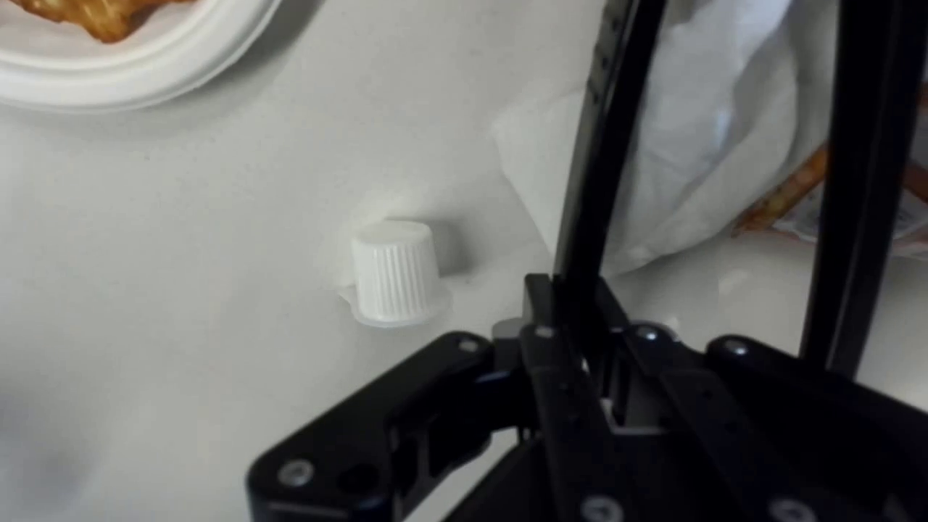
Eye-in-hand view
- the small white ribbed cup - width: 1 inch
